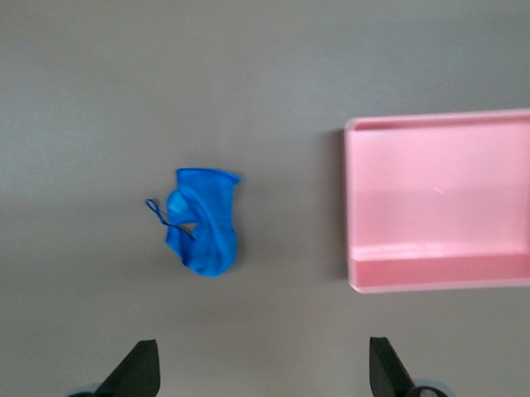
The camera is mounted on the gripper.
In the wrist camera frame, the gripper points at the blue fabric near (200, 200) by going up.
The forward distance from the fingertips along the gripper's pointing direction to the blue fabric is 0.406 metres.
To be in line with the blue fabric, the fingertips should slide 0.123 metres to the left.
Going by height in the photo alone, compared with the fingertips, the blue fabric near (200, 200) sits higher.
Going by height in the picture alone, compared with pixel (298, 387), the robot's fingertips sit higher.
